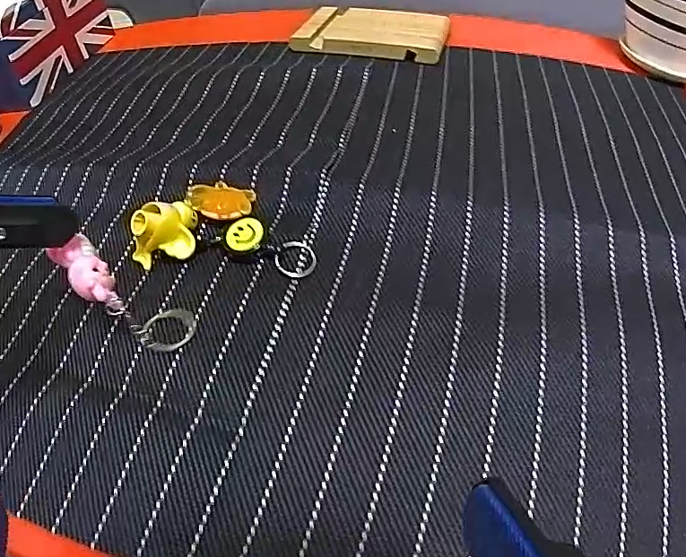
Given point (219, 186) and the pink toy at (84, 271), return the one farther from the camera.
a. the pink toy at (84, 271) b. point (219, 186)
b.
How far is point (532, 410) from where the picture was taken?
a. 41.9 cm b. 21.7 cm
b.
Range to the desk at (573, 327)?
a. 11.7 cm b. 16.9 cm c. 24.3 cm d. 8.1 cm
c.
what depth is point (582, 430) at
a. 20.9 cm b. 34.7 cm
a.
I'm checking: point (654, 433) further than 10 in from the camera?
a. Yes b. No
b.
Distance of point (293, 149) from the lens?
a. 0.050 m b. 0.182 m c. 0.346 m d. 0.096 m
c.
